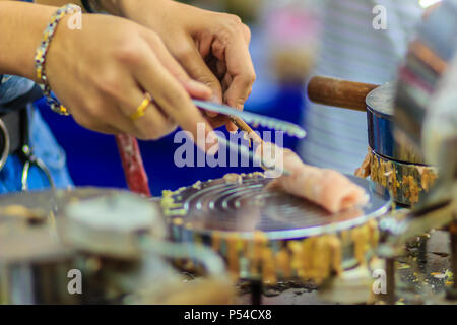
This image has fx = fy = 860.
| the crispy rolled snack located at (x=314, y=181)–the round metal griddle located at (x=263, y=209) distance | 5 centimetres |
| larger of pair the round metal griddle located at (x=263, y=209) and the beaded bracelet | the round metal griddle |
